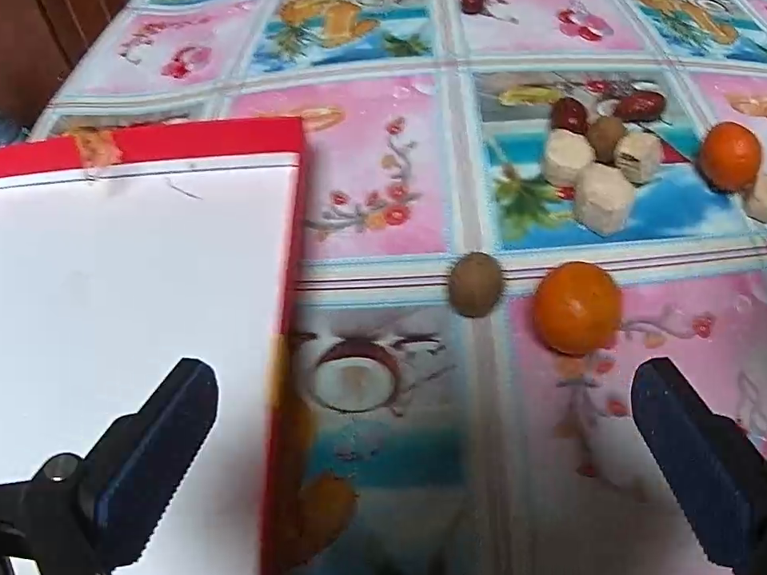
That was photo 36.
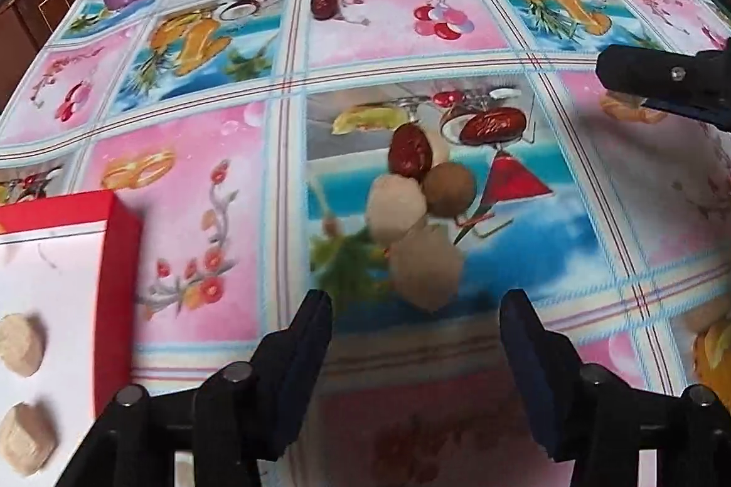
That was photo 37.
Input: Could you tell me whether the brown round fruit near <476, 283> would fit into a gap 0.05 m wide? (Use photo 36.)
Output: Yes.
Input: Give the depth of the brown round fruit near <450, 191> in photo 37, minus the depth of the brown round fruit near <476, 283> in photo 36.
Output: -0.026 m.
